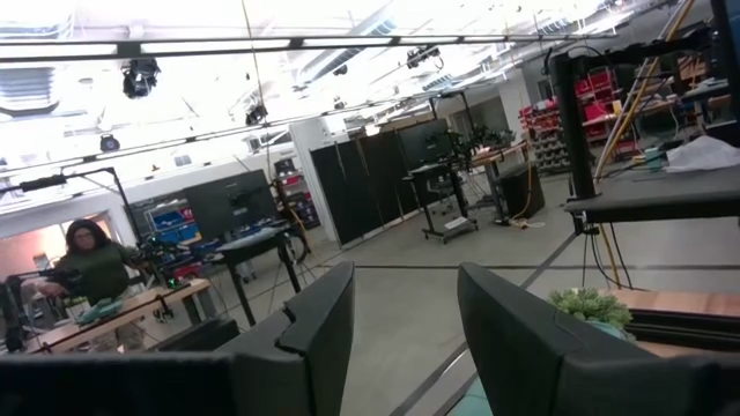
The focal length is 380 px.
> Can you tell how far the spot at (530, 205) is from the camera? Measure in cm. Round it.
450 cm or so.
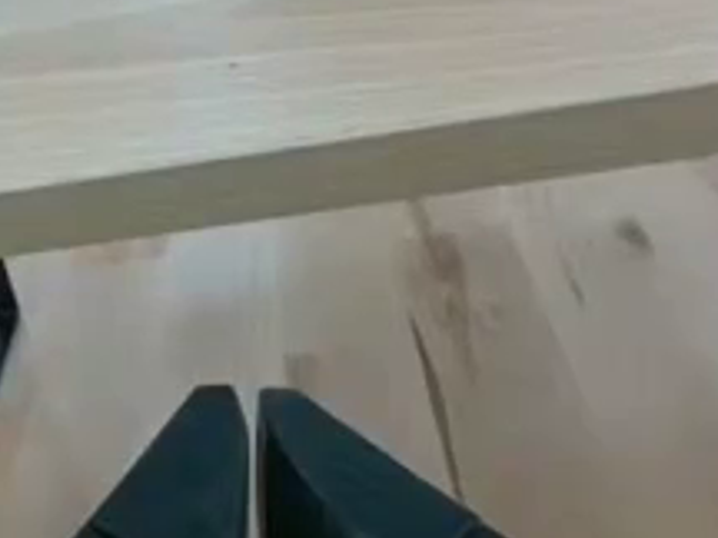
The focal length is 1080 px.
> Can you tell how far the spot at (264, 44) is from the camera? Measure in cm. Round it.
20 cm or so.
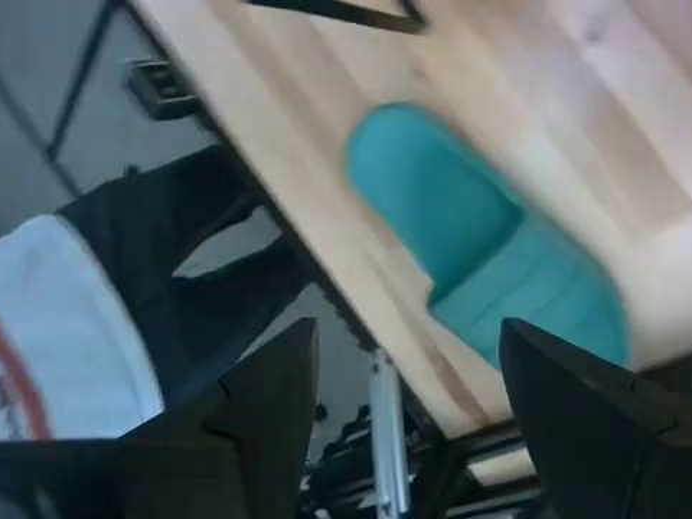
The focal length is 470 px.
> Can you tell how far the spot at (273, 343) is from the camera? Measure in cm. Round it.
9 cm or so.
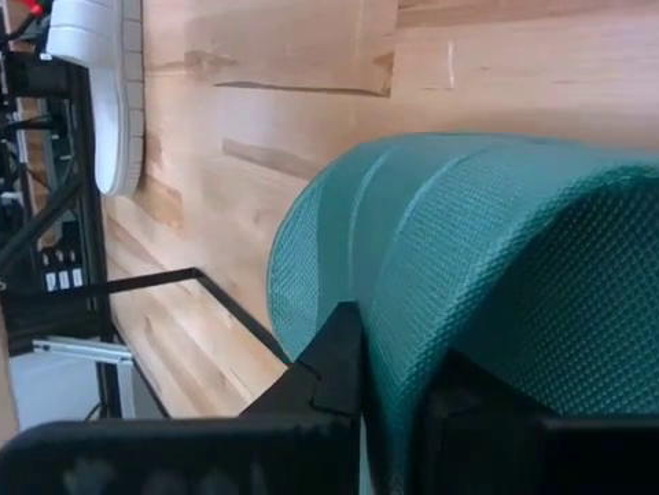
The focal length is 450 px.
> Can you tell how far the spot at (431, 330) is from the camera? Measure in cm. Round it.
7 cm or so.
